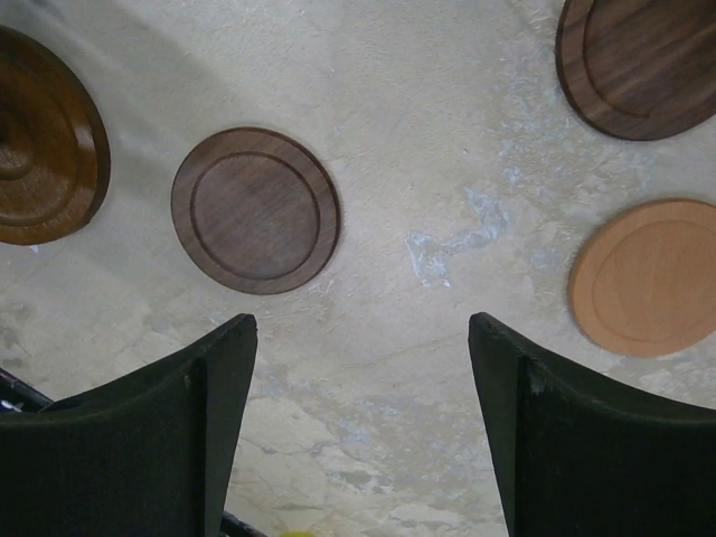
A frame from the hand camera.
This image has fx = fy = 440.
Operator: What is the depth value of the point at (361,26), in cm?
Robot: 19.9cm
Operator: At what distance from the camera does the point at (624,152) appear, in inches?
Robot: 8.4in
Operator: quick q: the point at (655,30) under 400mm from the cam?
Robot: yes
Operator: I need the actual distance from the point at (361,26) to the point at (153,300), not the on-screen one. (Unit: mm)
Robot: 190mm
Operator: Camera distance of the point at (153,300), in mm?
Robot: 261mm
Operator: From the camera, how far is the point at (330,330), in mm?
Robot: 261mm
